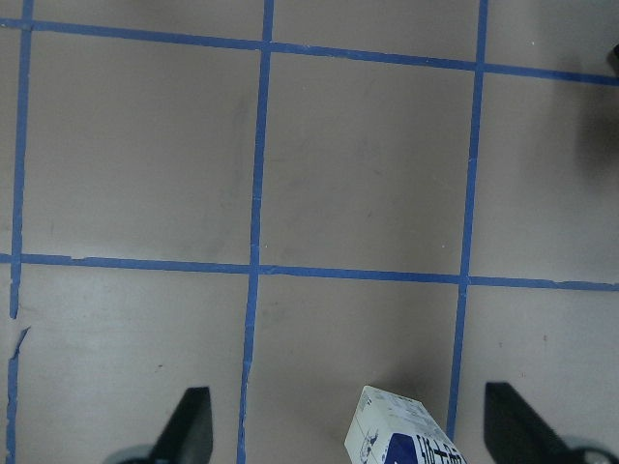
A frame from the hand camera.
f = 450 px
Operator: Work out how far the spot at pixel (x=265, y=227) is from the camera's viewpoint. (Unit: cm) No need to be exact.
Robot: 49cm
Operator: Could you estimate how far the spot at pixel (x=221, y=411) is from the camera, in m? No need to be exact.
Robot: 0.50m
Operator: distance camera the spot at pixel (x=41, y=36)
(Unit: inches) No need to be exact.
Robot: 18in
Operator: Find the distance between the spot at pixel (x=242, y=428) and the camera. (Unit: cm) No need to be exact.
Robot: 50cm
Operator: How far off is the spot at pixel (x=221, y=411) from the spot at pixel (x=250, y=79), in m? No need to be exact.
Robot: 0.36m
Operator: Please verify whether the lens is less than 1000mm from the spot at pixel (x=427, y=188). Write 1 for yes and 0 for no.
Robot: 1
